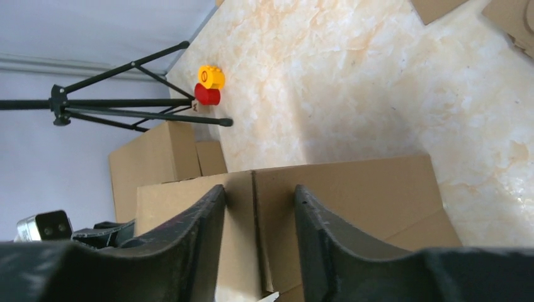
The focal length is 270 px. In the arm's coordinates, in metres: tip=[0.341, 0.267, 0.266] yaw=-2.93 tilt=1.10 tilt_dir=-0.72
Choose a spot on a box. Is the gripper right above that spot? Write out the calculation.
Box: at (162, 157)
Spot straight below the gripper: (259, 190)
Gap right in the image: about -0.436 m
Gap up in the image: about -0.019 m (as if seen from straight overhead; perspective puts the point's pixel above the landing spot)
Image right, in the arm's axes = (cos(yaw), sin(yaw)) = (cos(-2.93), sin(-2.93)) = (-0.978, -0.210)
Image up, in the arm's axes = (-sin(yaw), cos(yaw)) = (0.210, -0.978)
Move = gap right * image right + gap up * image up = -0.436 * (-0.978, -0.210) + (-0.019) * (0.210, -0.978) = (0.422, 0.110) m
Target = tip + move = (0.341, 0.267) + (0.422, 0.110) = (0.763, 0.377) m
Distance to move = sqrt(0.422^2 + 0.110^2) = 0.436 m
Lined up (within 0.02 m)? 0.436 >= 0.02, so no
